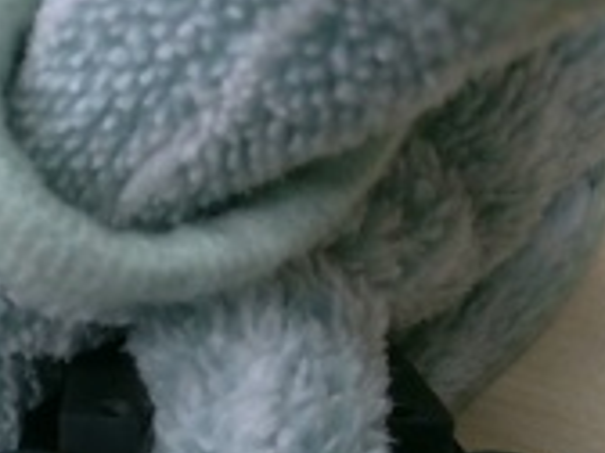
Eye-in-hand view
camera depth of the point at [160, 357]: 77 mm
the point at [383, 59] depth (from camera): 68 mm
the point at [455, 242] camera distance: 91 mm
depth order the point at [585, 415] vs the point at [379, 293] - farther: the point at [585, 415]
